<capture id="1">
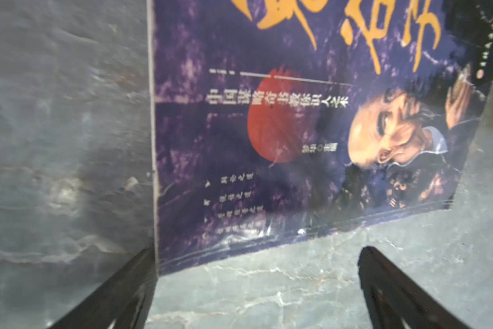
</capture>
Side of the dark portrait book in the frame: right.
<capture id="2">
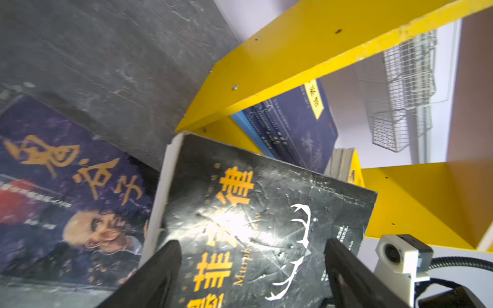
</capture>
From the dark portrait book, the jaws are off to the right as seen in the photo.
